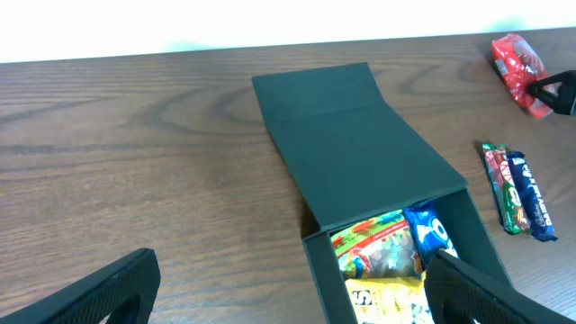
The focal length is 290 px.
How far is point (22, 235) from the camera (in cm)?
30.2
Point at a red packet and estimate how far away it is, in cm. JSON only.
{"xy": [516, 73], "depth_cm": 53.2}
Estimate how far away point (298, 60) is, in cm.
46.2
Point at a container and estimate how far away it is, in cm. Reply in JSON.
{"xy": [361, 143], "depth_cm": 39.0}
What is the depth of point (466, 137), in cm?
48.8
